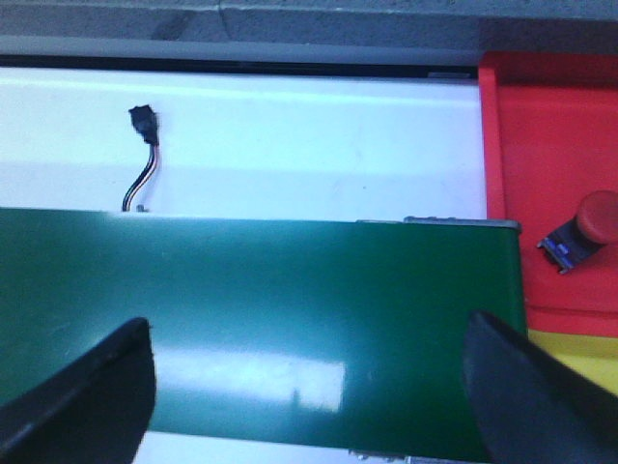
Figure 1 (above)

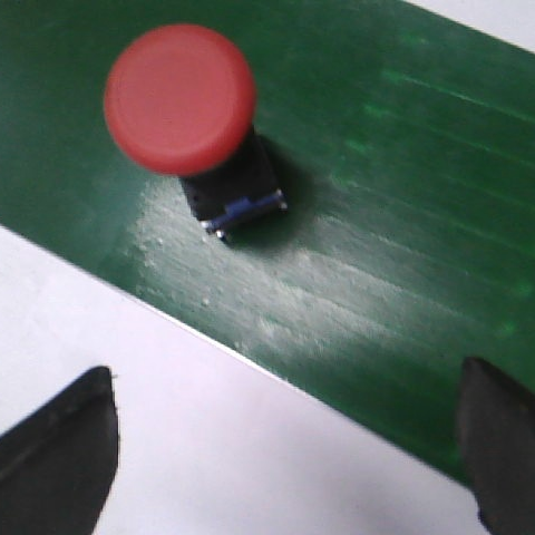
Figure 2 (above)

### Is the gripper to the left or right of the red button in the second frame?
right

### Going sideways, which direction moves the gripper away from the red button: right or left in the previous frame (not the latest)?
left

